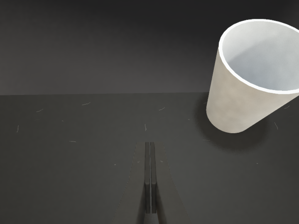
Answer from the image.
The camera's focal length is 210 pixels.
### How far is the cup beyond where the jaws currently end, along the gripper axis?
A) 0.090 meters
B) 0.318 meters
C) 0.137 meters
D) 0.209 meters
C)

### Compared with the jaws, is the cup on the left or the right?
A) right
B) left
A)

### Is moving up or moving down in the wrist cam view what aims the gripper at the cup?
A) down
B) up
B)

